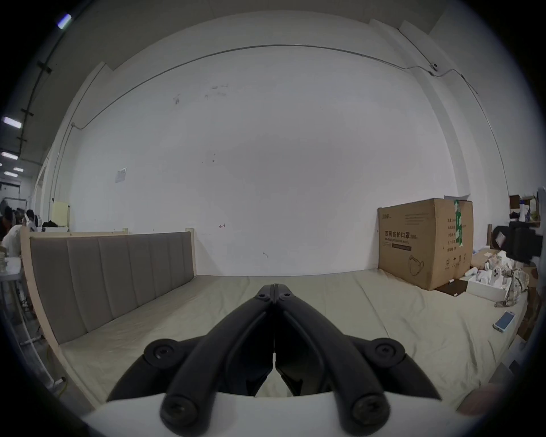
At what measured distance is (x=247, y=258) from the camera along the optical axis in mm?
1202

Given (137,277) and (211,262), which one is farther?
(211,262)

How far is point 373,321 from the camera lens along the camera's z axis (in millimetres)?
451

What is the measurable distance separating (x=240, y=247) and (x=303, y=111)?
1.29 meters

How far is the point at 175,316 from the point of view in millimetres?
527

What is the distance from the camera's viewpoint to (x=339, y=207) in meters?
1.19

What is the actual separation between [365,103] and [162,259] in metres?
2.19

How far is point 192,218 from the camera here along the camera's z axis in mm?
1233

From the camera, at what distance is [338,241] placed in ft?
3.86

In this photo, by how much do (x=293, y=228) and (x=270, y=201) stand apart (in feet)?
0.88

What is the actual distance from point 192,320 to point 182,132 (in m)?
1.57

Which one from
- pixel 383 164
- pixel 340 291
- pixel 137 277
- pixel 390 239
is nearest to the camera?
pixel 137 277

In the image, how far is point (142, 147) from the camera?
129.6 centimetres

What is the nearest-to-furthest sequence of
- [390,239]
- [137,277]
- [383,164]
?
1. [137,277]
2. [390,239]
3. [383,164]

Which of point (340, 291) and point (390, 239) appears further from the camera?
point (390, 239)

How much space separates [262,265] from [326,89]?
1779 mm

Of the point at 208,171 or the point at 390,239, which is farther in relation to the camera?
the point at 208,171

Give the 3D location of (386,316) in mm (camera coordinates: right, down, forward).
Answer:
(448, 385, 461)

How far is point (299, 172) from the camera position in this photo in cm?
121.2

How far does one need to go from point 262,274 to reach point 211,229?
534mm

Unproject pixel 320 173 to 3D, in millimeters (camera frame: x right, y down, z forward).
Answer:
(374, -355, 1204)

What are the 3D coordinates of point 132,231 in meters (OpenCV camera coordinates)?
(-1.454, 0.130, 1.258)

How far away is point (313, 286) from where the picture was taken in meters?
0.91
